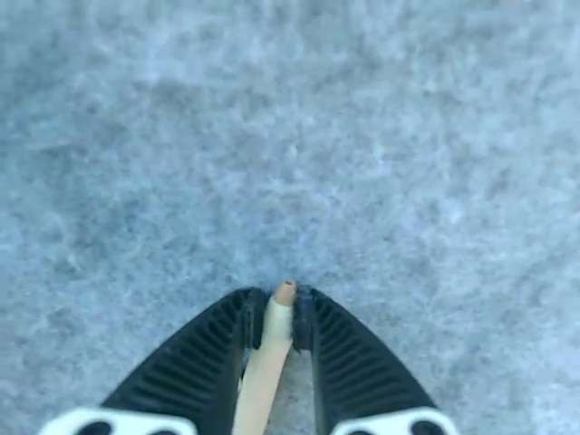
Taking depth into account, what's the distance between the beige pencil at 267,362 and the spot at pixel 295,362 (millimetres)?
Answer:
about 9 millimeters
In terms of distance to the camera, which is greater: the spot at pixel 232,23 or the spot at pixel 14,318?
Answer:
the spot at pixel 14,318
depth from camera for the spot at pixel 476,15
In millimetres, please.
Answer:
about 88 millimeters
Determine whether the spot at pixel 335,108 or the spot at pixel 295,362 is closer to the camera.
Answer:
the spot at pixel 335,108
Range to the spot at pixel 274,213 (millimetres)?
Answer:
about 107 millimeters
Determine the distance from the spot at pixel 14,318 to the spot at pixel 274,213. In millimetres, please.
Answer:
about 87 millimeters
